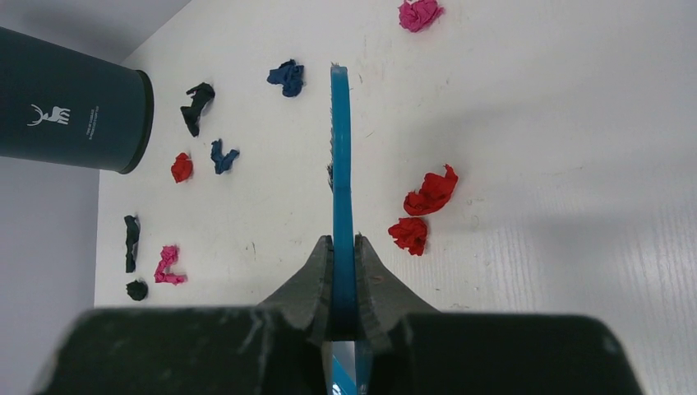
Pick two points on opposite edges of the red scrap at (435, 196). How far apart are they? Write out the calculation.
True size: about 2.8 cm
Opposite edges: (422, 183), (444, 205)
Size in pixels = sqrt((444 - 422)^2 + (205 - 183)^2) = 31 px
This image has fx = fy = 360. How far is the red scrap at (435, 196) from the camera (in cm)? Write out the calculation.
Depth = focal length * true size / size in pixels = 360 * 2.8 / 31 = 32.5 cm
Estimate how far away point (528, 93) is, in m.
0.292
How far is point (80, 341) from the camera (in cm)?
3.2
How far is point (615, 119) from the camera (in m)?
0.255
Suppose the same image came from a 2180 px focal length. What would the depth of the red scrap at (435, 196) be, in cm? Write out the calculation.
Depth = focal length * true size / size in pixels = 2180 * 2.8 / 31 = 196.9 cm
